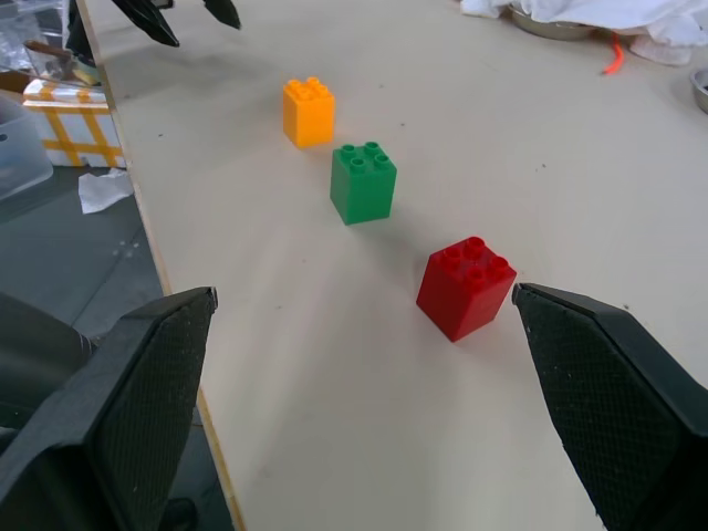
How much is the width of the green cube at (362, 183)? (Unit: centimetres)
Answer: 4.1 centimetres
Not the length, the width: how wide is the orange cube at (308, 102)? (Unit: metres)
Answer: 0.039 metres
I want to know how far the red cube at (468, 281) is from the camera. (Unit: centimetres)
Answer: 19.9 centimetres
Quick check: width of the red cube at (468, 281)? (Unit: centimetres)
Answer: 4.5 centimetres
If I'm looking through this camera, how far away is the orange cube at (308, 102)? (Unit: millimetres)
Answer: 321 millimetres
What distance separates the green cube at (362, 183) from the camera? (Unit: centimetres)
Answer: 26.2 centimetres
